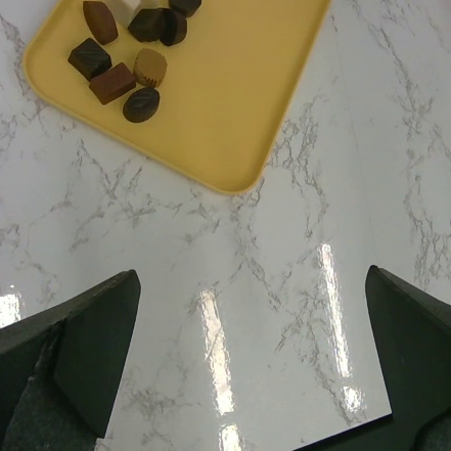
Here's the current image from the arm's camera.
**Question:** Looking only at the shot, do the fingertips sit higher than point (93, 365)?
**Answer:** yes

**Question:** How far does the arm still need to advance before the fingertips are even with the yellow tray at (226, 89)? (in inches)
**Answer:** ~10.9 in

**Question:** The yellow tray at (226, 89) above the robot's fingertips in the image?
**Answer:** yes

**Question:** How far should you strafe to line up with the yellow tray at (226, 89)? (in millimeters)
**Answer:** left: 25 mm

